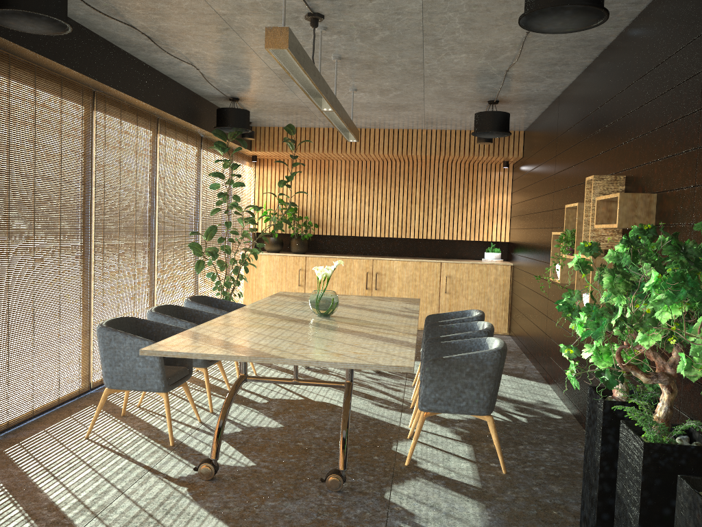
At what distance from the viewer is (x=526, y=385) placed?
719cm

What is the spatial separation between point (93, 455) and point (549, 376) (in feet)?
16.7

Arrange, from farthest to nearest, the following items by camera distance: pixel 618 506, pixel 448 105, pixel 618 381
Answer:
pixel 448 105, pixel 618 381, pixel 618 506

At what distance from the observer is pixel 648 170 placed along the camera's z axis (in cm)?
428

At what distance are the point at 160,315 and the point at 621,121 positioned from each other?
4.40m

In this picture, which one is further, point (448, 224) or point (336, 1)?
point (448, 224)

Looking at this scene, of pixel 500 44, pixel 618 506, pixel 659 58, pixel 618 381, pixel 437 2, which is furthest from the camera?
pixel 500 44

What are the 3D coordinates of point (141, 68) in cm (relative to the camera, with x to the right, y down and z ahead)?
(-225, -209, 653)

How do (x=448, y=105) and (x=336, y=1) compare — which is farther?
(x=448, y=105)

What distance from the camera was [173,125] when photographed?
7965 mm

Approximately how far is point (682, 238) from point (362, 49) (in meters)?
3.44

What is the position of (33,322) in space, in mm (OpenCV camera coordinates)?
(-2760, 509, 5281)

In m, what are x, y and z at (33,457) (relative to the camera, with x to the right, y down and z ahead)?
(-2.36, 1.44, 4.52)

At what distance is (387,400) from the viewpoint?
637cm

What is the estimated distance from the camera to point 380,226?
11.8m

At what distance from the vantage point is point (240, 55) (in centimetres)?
617

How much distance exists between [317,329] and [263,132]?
20.7 ft

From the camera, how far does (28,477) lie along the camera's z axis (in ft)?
13.7

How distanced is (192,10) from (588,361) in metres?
4.61

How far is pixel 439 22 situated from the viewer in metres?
4.99

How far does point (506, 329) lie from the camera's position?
10.8 metres

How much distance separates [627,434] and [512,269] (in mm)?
8022

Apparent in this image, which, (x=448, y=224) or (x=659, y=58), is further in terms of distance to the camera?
(x=448, y=224)
